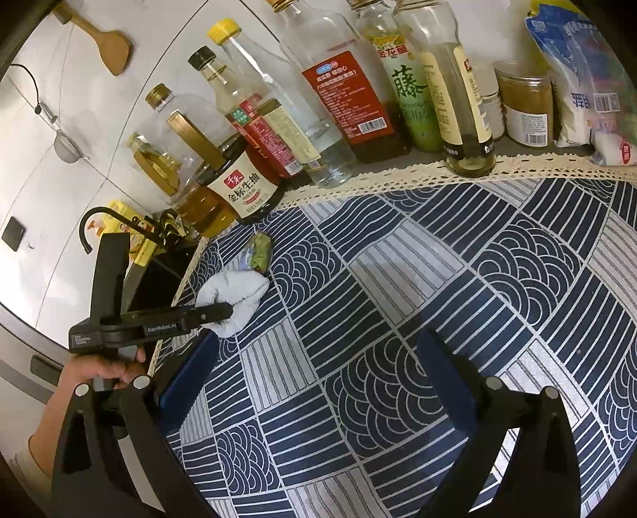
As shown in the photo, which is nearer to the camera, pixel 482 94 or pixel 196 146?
pixel 482 94

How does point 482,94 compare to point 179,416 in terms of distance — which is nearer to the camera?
point 179,416

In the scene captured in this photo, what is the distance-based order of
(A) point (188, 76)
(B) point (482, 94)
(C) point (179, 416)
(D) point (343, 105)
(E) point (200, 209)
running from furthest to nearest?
(E) point (200, 209) > (A) point (188, 76) > (D) point (343, 105) > (B) point (482, 94) > (C) point (179, 416)

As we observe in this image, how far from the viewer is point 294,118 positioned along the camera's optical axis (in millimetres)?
220

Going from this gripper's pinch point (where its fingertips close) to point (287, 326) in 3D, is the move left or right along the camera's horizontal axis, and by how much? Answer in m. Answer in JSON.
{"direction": "left", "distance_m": 0.028}

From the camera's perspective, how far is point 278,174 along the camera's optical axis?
33.2 centimetres

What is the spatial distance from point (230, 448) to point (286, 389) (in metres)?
0.097

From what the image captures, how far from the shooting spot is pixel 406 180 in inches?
9.24

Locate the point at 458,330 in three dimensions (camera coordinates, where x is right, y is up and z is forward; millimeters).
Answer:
(96, -44, 139)

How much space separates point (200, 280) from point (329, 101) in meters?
0.327

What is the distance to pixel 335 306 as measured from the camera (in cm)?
20.8

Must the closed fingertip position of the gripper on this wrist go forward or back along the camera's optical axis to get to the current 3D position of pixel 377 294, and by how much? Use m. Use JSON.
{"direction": "forward", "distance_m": 0.061}

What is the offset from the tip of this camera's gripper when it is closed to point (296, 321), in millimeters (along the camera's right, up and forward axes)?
(-19, -16, 92)

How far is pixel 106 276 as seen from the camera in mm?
153

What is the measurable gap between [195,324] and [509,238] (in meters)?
0.278

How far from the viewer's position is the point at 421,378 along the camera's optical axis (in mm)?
138

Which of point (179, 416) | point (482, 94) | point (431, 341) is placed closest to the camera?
point (179, 416)

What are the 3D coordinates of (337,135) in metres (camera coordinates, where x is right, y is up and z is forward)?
(0.025, 0.150, 0.257)

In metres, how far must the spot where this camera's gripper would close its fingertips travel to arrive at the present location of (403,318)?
0.074

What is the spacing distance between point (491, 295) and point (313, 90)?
259 millimetres

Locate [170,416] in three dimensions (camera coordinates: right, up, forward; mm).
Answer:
(-51, -53, 62)

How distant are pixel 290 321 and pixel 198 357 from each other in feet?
0.460

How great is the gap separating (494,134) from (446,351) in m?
0.241

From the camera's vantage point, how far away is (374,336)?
0.174 m

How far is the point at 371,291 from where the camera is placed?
0.195m

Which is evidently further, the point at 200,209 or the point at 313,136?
the point at 200,209

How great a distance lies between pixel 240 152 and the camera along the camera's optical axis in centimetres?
29.1
